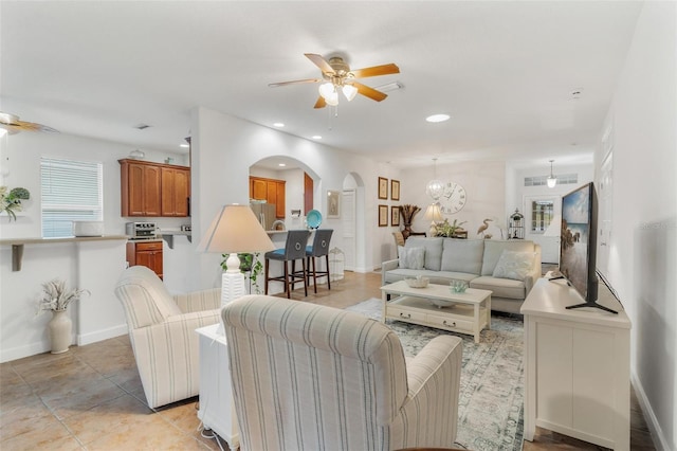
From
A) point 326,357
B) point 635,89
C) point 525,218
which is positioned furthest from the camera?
point 525,218

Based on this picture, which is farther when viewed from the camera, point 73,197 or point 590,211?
point 73,197

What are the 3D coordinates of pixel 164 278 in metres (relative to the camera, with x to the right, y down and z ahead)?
(-3.03, 0.93, 5.73)

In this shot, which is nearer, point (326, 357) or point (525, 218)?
point (326, 357)

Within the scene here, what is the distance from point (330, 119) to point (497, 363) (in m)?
3.28

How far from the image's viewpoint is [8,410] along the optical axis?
7.02ft

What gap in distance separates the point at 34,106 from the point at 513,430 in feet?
17.5

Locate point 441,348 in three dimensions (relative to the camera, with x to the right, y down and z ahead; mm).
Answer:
(475, 567, 1512)

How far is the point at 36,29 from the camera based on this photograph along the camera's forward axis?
2.16m

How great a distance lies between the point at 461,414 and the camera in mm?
2049

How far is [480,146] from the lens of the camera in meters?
5.93

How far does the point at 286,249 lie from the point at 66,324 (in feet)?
8.18

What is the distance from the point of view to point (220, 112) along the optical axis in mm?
3957

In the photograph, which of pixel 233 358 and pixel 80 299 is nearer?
pixel 233 358

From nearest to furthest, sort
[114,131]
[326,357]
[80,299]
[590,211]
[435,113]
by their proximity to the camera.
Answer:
[326,357] < [590,211] < [80,299] < [435,113] < [114,131]

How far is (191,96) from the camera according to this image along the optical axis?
3.44 m

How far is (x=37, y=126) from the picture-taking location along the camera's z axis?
3.04 m

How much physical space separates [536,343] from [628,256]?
1.43 m

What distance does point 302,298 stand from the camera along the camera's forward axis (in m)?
4.93

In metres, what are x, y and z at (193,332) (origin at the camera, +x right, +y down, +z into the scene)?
(-0.95, 0.70, 2.15)

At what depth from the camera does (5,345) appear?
2895 mm

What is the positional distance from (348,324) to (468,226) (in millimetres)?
7767

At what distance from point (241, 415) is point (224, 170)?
127 inches
